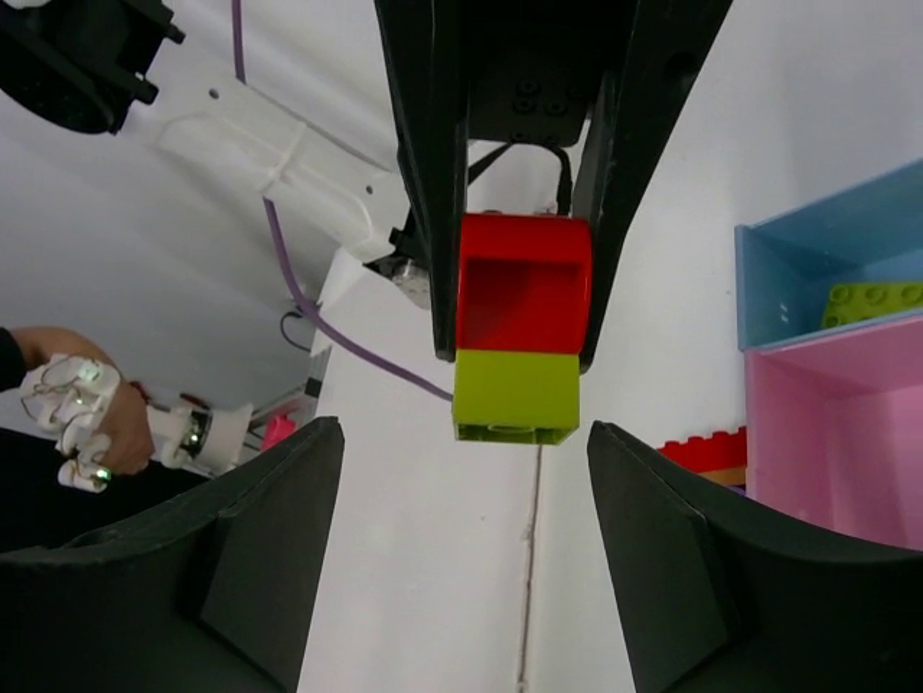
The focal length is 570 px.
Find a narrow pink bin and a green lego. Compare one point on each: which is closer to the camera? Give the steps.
Narrow pink bin: pixel (834, 403), depth ≈ 30.0 cm
Green lego: pixel (514, 396), depth ≈ 14.2 cm
Depths: 14.2 < 30.0
Closer: green lego
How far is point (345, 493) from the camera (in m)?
0.716
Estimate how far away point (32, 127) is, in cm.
98.1
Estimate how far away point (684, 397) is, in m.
0.381
